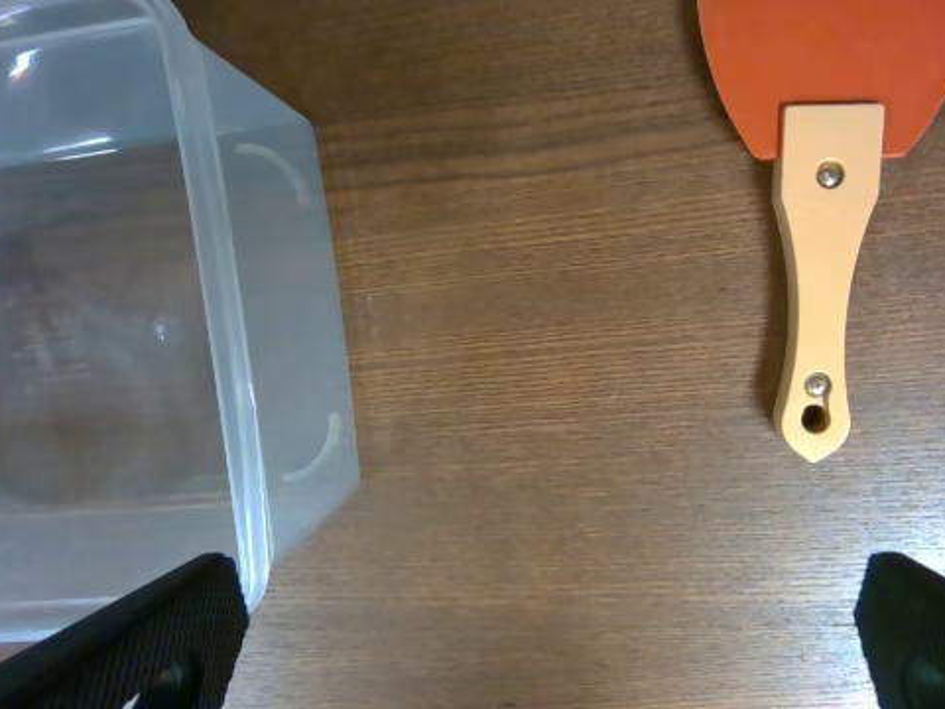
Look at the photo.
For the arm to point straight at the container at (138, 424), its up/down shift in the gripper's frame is 8.2 cm down.
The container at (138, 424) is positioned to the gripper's left.
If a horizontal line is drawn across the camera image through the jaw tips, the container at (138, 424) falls above it.
